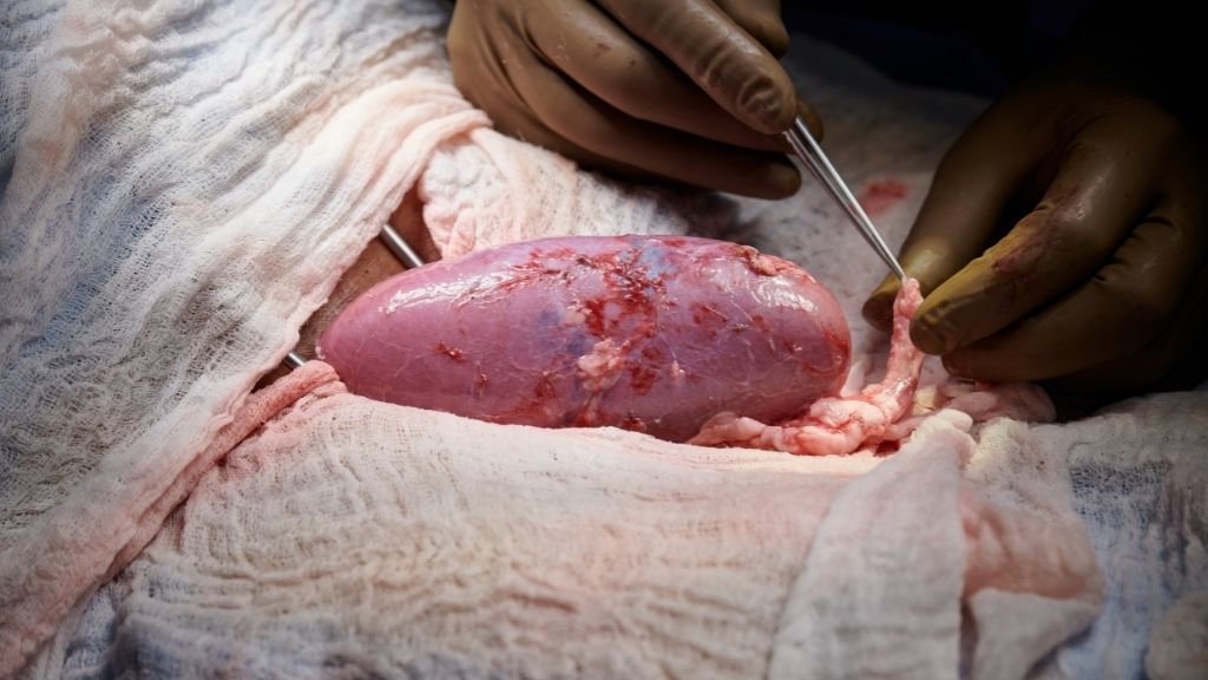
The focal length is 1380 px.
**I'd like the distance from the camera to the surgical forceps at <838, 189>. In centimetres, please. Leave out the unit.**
34.3

